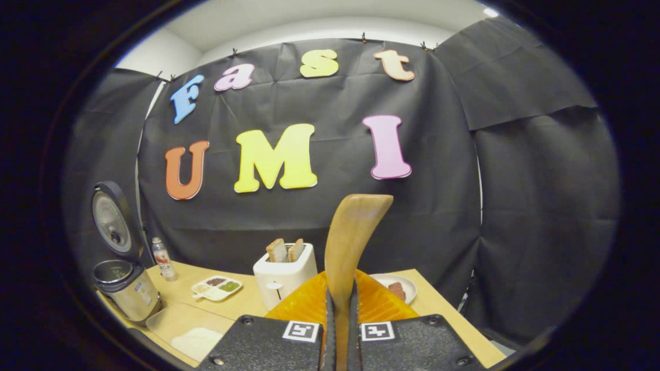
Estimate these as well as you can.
Query: When you look at this picture and think about how far things are from the camera, which would you say is nearer, the wooden spoon located at (349,240) or the spot at pixel (367,109)? Use a full sentence.
Result: Looking at the wooden spoon located at (349,240) and the spot at pixel (367,109), the camera sits closer to the wooden spoon located at (349,240).
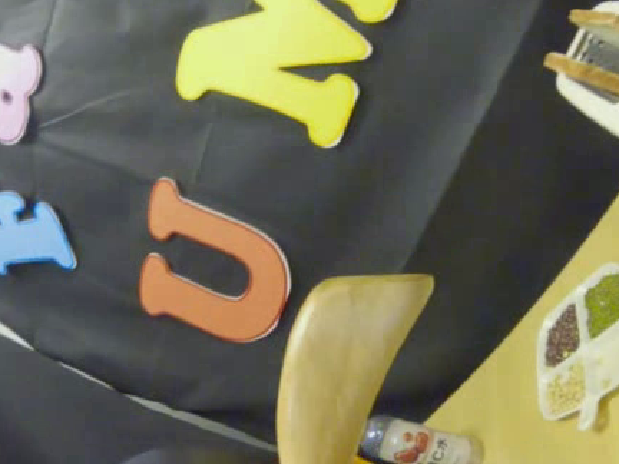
Query: When you look at this picture and think about how far things are from the camera, which would you say is nearer, the spot at pixel (436,391) or the spot at pixel (569,403)? Use a full sentence.
Result: Looking at the spot at pixel (436,391) and the spot at pixel (569,403), the camera sits closer to the spot at pixel (569,403).
